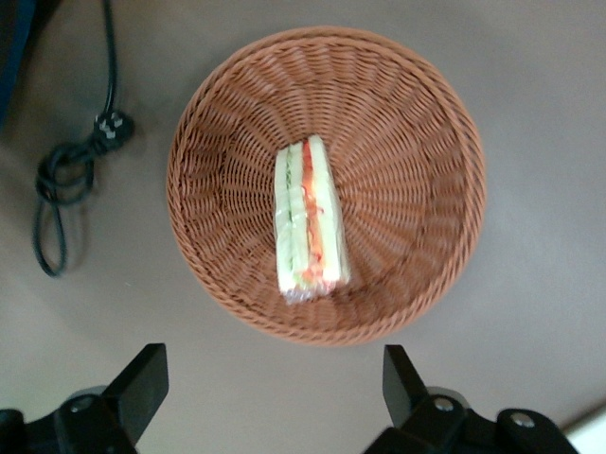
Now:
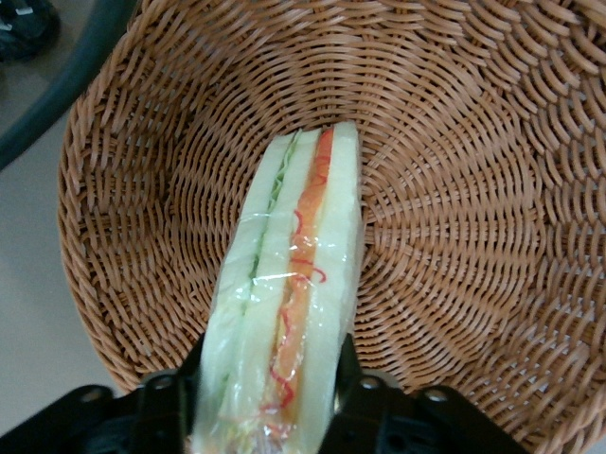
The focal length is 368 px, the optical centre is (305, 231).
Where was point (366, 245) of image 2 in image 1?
[339, 197]
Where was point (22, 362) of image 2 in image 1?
[155, 328]
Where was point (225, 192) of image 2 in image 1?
[254, 190]
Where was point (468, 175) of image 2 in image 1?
[379, 146]
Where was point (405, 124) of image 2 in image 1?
[341, 128]
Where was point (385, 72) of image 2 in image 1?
[323, 105]
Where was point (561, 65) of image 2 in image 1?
[402, 85]
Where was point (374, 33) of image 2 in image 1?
[312, 85]
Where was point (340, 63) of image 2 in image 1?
[298, 106]
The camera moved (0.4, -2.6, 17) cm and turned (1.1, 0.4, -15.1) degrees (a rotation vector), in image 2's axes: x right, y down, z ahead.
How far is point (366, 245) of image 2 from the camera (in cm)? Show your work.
In image 1: (339, 197)
Lens distortion: small
With the camera's turn undone = (339, 197) rotated by (-1.1, -0.4, 15.1) degrees = (343, 214)
Shift in y = 214 - 245 = -31 px
Pixels from centre = 214 - 231 = -17 px
Depth = (focal length × move down - pixels from centre × move ahead) / shift = (368 × (-2.6) - (-17) × 17) / (-31) = (-956.8 - (-289)) / (-31) = -667.8 / (-31) = 21.5 cm
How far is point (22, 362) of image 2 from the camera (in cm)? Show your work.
In image 1: (155, 328)
Lens distortion: small
With the camera's turn undone = (155, 328) rotated by (-1.1, -0.4, 15.1) degrees = (130, 293)
Shift in x = 130 - 22 = 108 px
Pixels from centre = 130 - 305 = -175 px
Depth = (focal length × move right - pixels from centre × move ahead) / shift = (368 × 0.4 - (-175) × 17) / 108 = (147.2 - (-2975)) / 108 = 3122.2 / 108 = 28.9 cm
